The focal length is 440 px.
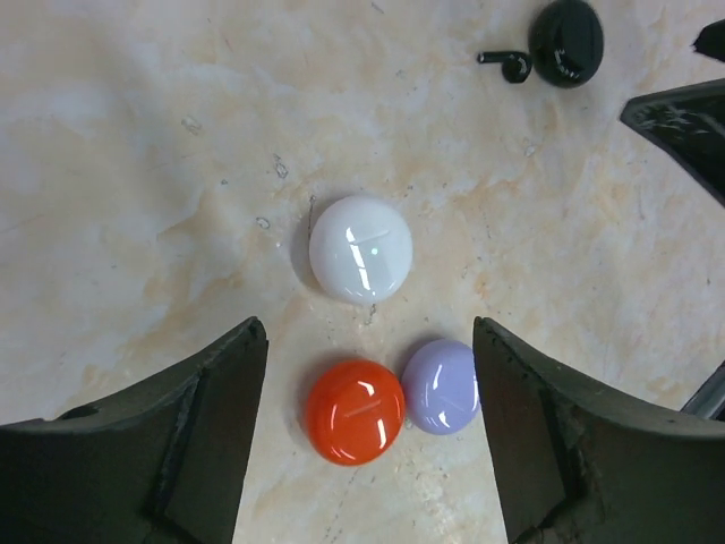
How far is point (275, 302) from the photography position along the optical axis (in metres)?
0.195

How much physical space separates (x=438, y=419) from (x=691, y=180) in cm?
30.2

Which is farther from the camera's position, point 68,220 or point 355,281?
point 355,281

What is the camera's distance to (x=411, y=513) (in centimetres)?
24.2

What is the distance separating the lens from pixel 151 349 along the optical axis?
0.566 ft

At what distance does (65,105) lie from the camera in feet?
0.502

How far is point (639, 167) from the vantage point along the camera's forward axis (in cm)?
31.8

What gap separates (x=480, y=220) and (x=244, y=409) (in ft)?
0.563

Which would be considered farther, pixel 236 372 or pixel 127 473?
pixel 236 372

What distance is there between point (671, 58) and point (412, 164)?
25.0 centimetres

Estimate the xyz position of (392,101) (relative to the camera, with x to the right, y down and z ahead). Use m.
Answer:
(0.012, -0.084, 0.215)

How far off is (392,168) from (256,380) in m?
0.126

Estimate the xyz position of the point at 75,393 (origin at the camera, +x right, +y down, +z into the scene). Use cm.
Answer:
(-10.8, 4.5, 16.2)

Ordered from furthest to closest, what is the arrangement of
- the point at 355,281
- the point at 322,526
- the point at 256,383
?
the point at 322,526 → the point at 355,281 → the point at 256,383

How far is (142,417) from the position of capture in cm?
7.1

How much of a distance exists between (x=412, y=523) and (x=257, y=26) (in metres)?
0.258

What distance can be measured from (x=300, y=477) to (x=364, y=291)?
9.4 cm

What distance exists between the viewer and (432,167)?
230mm

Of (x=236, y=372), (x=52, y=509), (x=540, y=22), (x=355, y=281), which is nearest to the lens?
(x=52, y=509)

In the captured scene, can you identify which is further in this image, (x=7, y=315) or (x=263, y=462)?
(x=263, y=462)

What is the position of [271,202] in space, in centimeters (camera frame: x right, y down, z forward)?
(-4.2, -3.0, 19.1)

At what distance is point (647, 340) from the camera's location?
1.122 feet

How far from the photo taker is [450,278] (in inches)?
9.51
